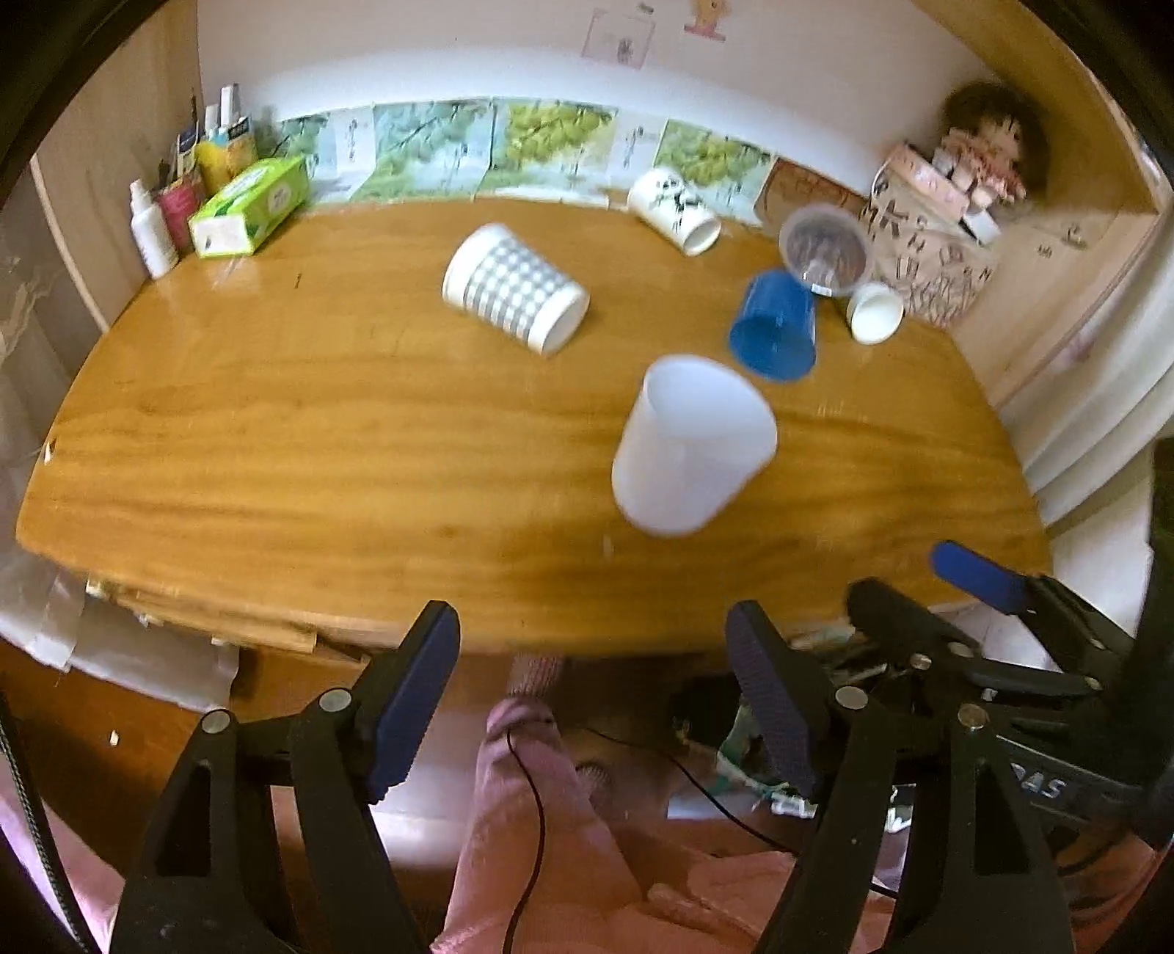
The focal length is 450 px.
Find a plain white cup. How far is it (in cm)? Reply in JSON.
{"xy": [690, 445], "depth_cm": 18.2}
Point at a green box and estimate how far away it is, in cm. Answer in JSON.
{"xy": [250, 206], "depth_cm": 28.1}
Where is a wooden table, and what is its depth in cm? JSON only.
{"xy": [294, 441], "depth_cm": 24.2}
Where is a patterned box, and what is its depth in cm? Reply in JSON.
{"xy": [932, 257], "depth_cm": 39.4}
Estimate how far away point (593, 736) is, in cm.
83.0
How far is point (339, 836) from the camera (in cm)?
4.2
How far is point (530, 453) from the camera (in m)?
0.27
